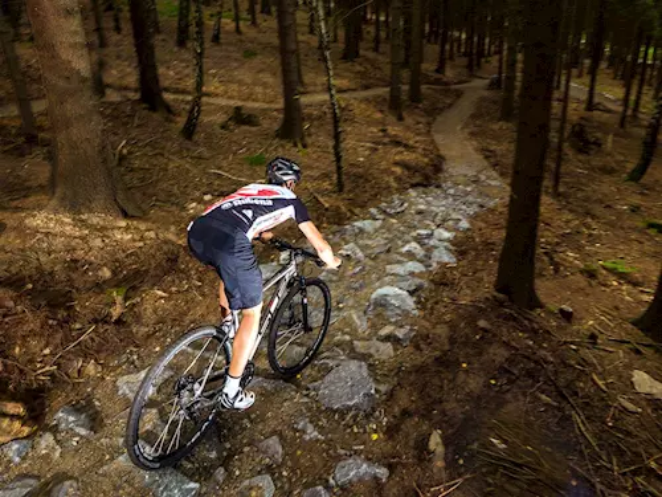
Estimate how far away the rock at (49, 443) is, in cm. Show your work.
Opposite edges: (34, 447), (61, 447)
Actual size ≈ 27.1 cm
Size in the image = 61 - 34 = 27 px
Focal length ≈ 460 px
Distance from the camera = focal length · actual size / size in the image = 460 · 27.1 / 27 = 461.7 cm
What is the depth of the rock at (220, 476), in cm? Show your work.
Opposite edges: (224, 467), (215, 482)
Actual size ≈ 15.9 cm
Size in the image = √((224 - 215)² + (482 - 467)²) = 17 px
Distance from the camera = focal length · actual size / size in the image = 460 · 15.9 / 17 = 430.2 cm
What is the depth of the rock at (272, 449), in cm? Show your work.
Opposite edges: (274, 435), (274, 463)
Actual size ≈ 28.5 cm
Size in the image = 463 - 435 = 28 px
Distance from the camera = focal length · actual size / size in the image = 460 · 28.5 / 28 = 468.2 cm
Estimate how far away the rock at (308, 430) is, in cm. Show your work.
Opposite edges: (299, 418), (319, 440)
Actual size ≈ 30.9 cm
Size in the image = √((319 - 299)² + (440 - 418)²) = 30 px
Distance from the camera = focal length · actual size / size in the image = 460 · 30.9 / 30 = 473.8 cm
